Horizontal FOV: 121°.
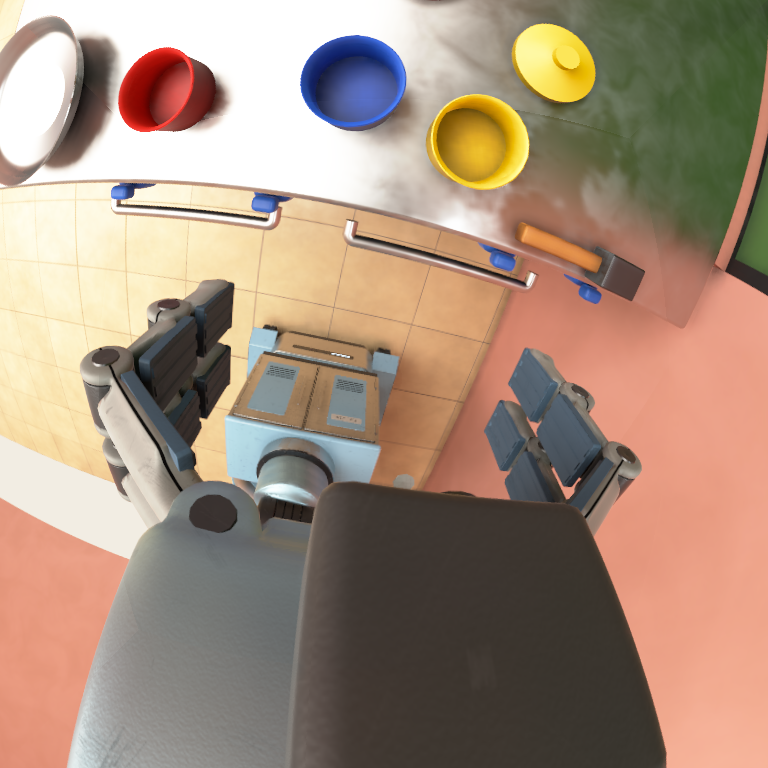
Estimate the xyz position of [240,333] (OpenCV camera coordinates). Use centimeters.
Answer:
(-57.3, -20.2, 136.5)

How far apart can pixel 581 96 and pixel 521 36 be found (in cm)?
9.3

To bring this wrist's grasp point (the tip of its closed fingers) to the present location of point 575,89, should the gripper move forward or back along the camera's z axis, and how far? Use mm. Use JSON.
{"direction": "forward", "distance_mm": 110}

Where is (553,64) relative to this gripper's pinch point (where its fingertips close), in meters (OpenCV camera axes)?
(0.178, -0.318, 0.090)

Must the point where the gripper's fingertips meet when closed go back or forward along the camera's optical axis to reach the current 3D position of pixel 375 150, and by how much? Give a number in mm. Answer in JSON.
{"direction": "forward", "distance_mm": 175}

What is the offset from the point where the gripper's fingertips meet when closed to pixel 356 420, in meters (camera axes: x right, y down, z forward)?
(-0.068, 0.105, 0.805)

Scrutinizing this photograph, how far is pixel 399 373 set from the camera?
1.480m

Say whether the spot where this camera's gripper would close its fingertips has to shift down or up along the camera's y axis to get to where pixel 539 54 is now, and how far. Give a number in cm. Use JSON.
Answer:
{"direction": "up", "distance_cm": 32.9}

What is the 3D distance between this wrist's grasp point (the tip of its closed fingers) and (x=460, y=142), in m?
0.308

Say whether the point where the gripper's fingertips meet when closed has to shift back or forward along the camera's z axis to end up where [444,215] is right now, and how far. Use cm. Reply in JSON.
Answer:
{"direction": "forward", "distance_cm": 21.6}

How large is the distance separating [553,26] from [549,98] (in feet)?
0.309

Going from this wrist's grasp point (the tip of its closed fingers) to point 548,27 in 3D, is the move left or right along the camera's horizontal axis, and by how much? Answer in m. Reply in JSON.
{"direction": "right", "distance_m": 0.178}

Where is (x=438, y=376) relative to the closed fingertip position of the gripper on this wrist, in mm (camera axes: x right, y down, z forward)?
(230, -23, 1341)

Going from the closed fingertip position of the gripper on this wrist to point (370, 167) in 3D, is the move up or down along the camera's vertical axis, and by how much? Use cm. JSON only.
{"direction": "up", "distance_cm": 21.9}

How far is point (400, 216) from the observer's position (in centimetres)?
36.7

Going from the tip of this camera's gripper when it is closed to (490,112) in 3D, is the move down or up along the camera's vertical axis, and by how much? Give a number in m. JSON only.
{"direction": "up", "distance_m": 0.266}

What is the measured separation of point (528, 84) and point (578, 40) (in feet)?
0.308

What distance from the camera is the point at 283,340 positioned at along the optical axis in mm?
1225

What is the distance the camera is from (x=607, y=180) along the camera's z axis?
12.96 inches

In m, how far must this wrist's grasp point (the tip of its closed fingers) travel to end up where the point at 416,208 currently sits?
0.282
